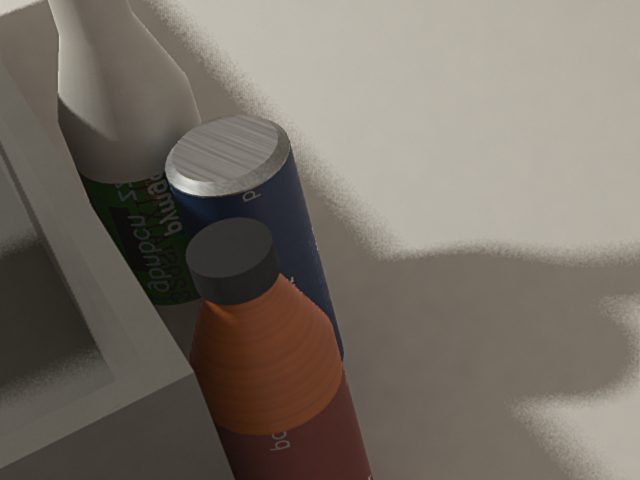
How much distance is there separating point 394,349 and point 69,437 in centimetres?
25.9

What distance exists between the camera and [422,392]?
58.4 centimetres

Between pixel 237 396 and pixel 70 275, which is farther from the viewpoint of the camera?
pixel 70 275

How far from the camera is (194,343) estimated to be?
0.454 metres

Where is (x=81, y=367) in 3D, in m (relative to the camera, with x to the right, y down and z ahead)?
(-0.119, 0.064, 0.635)

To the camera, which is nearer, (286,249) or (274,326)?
(274,326)

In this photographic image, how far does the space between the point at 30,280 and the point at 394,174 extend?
20.8 cm

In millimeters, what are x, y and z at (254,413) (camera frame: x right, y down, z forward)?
(-23, 61, 445)

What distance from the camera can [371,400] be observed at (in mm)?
586

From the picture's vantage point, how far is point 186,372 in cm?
38.1

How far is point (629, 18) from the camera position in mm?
777

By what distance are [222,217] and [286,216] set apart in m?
0.028

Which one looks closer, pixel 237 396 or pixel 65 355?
pixel 237 396

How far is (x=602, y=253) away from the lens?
2.064 feet

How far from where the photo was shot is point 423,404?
22.77 inches

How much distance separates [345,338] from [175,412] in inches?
9.45

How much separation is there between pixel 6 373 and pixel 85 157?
15.0cm

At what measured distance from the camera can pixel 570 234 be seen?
64.4 cm

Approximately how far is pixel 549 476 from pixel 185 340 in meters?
0.188

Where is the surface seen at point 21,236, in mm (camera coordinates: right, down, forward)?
(-170, -2, 725)

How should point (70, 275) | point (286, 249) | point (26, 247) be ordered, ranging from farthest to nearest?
point (26, 247) > point (70, 275) > point (286, 249)

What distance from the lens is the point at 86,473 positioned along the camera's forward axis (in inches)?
15.07

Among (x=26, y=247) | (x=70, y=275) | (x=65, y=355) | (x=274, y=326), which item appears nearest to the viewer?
(x=274, y=326)
